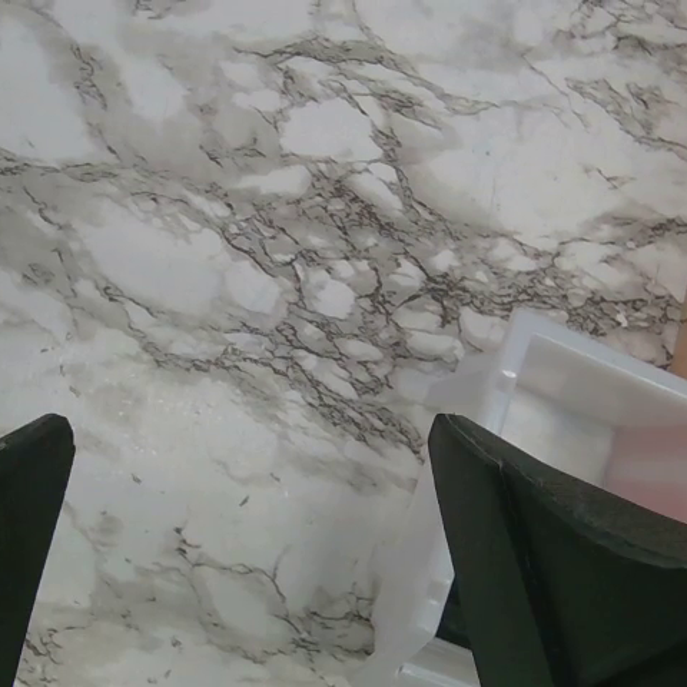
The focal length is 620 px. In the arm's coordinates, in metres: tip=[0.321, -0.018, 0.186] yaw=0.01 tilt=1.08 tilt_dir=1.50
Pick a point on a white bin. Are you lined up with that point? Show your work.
White bin: pixel (629, 428)
Going straight down, the gripper lands at: (218, 454)
Error right in the picture ≈ 0.214 m
Error up in the picture ≈ 0.012 m
Picture right, in the arm's axes = (cos(yaw), sin(yaw)) = (cos(0.01), sin(0.01)) = (1.000, 0.010)
Picture up, in the arm's axes = (-sin(yaw), cos(yaw)) = (-0.010, 1.000)
Move = error right * picture right + error up * picture up = 0.214 * (1.000, 0.010) + 0.012 * (-0.010, 1.000) = (0.214, 0.014) m
Goal = tip + move = (0.321, -0.018) + (0.214, 0.014) = (0.535, -0.004) m
Distance to move = sqrt(0.214^2 + 0.014^2) = 0.214 m
Lined up (within 0.02 m)? 0.214 >= 0.02, so no
